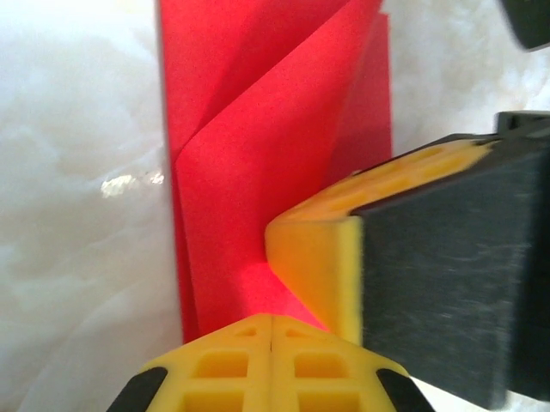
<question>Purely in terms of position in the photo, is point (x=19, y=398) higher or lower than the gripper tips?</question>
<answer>lower</answer>
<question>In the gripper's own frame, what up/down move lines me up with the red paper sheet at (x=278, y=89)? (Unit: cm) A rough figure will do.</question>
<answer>up: 6 centimeters</answer>
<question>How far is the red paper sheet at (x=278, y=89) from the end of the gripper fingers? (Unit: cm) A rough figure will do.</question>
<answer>7 centimeters</answer>
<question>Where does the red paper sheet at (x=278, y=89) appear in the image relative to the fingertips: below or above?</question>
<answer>above</answer>
